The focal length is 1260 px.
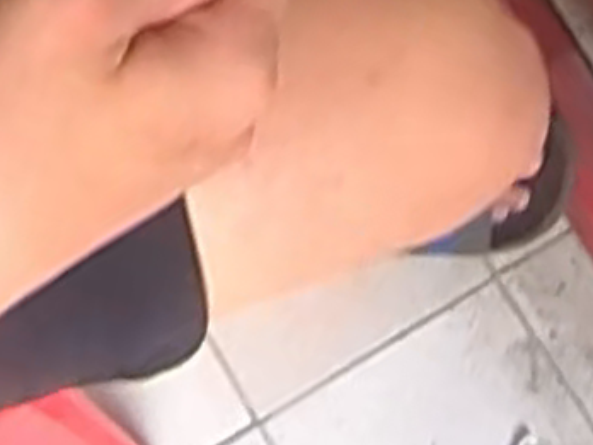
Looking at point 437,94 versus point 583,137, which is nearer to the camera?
point 437,94

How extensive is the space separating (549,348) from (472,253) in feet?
0.282

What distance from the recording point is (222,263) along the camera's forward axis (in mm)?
397

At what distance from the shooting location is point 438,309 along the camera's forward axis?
0.882 m

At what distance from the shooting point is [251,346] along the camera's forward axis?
2.848ft

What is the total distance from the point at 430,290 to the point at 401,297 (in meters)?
0.022

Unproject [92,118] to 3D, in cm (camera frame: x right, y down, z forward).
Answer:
(-4.4, -2.2, 27.2)

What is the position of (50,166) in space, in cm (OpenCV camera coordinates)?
(-5.2, -1.2, 27.0)

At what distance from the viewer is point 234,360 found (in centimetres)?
87.0

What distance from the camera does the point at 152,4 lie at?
0.287 m

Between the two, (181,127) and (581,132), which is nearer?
(181,127)

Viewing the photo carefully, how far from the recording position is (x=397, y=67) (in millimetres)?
392

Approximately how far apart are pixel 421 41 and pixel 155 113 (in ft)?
0.456

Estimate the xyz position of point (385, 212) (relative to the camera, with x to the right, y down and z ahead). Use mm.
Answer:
(29, -3, 405)

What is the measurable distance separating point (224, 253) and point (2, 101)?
136mm

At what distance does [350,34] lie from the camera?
0.390 meters

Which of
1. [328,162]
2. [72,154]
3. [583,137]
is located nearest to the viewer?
[72,154]

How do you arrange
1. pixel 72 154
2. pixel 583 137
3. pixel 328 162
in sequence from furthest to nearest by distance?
pixel 583 137
pixel 328 162
pixel 72 154

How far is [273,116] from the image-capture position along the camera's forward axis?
0.385 metres

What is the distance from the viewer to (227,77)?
11.48 inches

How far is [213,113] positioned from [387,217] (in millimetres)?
126

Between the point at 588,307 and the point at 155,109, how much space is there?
65.0 centimetres

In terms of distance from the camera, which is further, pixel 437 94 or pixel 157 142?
pixel 437 94
